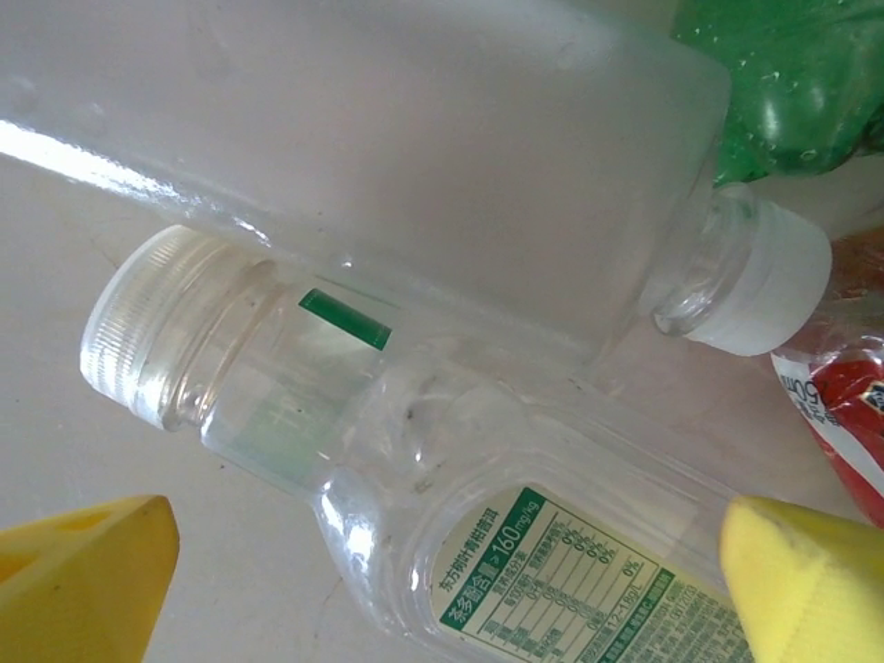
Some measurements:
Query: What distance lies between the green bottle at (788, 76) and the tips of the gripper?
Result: 3.7 in
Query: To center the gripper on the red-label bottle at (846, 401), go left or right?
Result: right
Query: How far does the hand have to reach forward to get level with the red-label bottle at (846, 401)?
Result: 0.6 in
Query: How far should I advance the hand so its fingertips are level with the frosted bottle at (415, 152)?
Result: 0.7 in
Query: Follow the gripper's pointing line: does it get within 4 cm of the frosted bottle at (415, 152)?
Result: nope
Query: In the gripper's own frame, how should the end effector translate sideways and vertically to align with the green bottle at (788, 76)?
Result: right: 2.1 in / up: 2.8 in
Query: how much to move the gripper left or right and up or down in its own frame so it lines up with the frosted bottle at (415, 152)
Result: left: 0.2 in / up: 2.3 in
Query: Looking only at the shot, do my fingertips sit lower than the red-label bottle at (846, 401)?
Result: yep
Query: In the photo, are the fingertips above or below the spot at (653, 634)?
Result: above
